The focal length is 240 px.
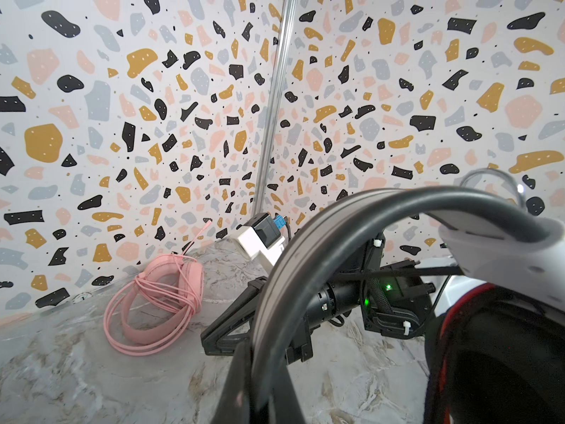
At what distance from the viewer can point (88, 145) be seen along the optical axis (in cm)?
45.4

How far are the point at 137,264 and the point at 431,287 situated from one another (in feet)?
2.247

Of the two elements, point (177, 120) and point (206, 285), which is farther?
point (206, 285)

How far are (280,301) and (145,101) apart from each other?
0.603 m

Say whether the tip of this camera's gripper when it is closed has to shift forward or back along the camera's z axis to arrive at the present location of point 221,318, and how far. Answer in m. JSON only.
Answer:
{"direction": "forward", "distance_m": 0.163}

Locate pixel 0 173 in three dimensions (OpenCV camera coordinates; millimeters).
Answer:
(-478, -62, 363)

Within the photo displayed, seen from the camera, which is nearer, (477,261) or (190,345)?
(477,261)

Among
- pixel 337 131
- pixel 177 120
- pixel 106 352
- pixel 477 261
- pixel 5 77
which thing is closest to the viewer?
pixel 477 261

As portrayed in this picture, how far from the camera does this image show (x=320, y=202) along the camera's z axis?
0.846 m

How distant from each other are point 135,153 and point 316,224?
1.948 ft

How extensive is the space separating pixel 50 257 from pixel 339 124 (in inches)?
31.90

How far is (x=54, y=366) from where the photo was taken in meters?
0.378

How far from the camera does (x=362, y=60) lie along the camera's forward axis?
70.5 centimetres

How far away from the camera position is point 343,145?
2.540 feet

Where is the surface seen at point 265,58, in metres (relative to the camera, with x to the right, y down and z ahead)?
(-0.058, -0.444, 0.760)

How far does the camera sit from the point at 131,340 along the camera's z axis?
45.3 centimetres

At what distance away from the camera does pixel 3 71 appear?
0.335 m

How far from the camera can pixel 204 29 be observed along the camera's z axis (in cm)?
57.5

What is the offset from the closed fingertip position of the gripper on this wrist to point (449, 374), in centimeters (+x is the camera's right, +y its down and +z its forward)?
(9.7, 2.5, 3.9)

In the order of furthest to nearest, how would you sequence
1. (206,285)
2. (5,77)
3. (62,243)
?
(206,285), (62,243), (5,77)

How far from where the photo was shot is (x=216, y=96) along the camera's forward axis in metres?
0.663

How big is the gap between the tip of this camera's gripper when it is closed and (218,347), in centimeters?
17.6

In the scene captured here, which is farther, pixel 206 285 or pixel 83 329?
pixel 206 285

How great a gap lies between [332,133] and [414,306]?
601 millimetres

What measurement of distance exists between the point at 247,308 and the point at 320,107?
2.266 ft

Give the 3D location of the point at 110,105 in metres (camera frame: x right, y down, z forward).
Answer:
(-0.353, -0.203, 0.465)

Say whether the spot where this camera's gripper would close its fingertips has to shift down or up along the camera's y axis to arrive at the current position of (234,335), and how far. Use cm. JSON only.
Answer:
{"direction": "down", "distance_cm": 7.6}
